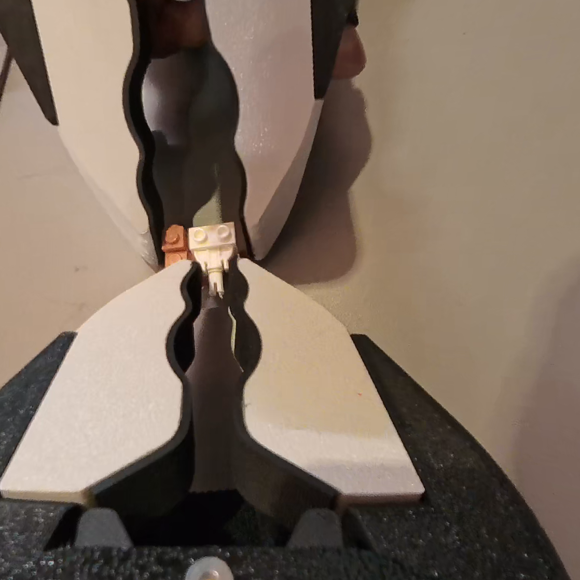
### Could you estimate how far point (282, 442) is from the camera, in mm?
approximately 70 millimeters

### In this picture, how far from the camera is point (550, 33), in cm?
approximately 17.8 centimeters

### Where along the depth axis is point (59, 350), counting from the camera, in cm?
approximately 8.1 centimeters

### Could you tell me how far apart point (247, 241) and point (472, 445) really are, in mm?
approximately 91 millimeters

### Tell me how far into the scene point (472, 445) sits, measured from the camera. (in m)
approximately 0.076 meters

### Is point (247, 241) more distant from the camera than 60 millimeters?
yes

